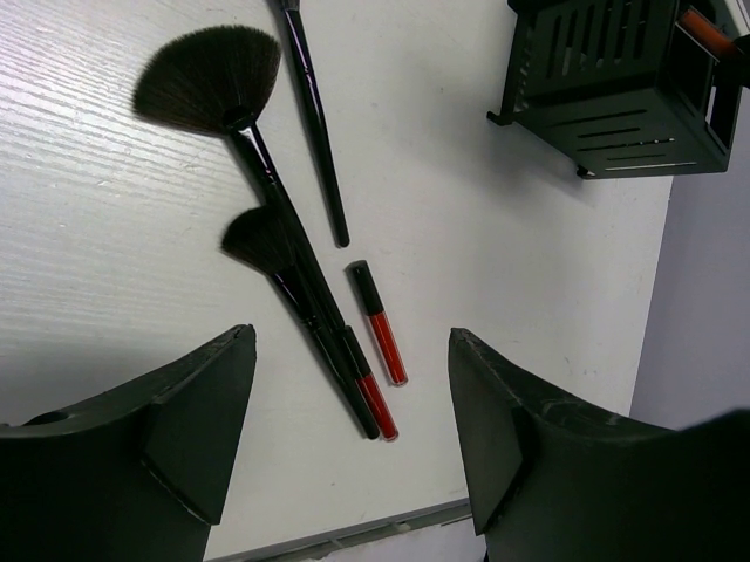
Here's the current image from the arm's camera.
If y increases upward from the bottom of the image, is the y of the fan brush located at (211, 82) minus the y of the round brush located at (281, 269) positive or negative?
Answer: positive
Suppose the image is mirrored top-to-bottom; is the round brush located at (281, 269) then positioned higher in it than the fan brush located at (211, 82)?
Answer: yes
